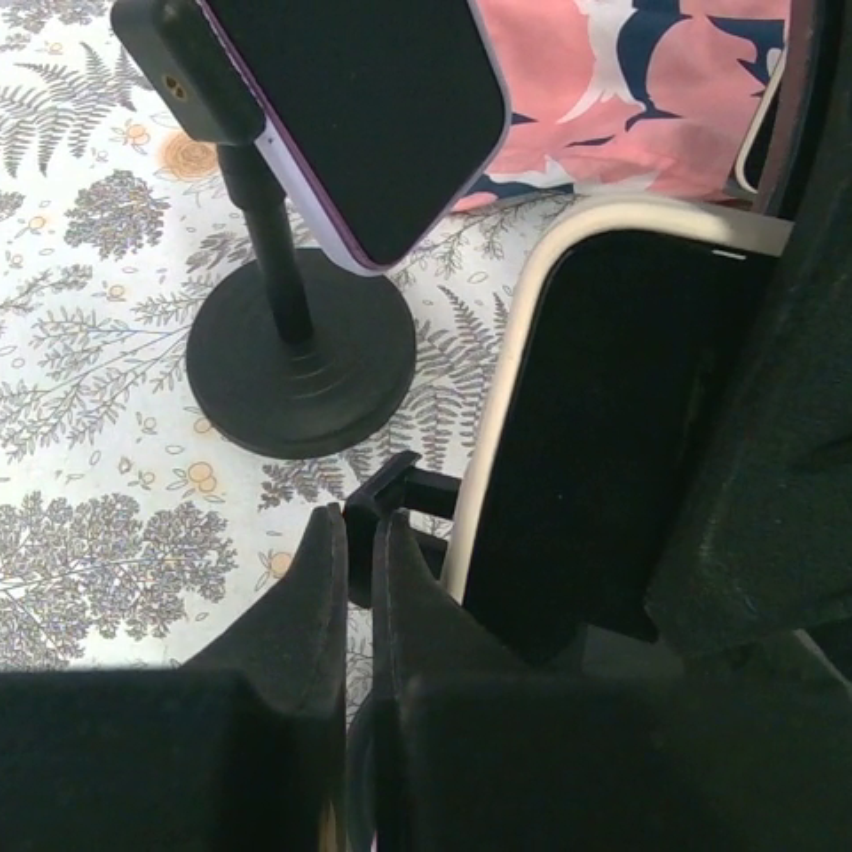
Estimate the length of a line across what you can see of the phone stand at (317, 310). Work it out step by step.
Actual size ≈ 10.2 cm
Edge pixels: (209, 293), (413, 326)
Size in pixels = √((413 - 209)² + (326 - 293)²) = 207 px
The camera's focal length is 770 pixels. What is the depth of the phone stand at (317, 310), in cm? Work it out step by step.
Distance from the camera = focal length · actual size / size in pixels = 770 · 10.2 / 207 = 37.9 cm
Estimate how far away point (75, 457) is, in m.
0.36
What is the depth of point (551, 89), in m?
0.40
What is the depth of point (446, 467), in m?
0.35
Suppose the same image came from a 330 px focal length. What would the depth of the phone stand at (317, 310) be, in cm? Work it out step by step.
Distance from the camera = focal length · actual size / size in pixels = 330 · 10.2 / 207 = 16.3 cm
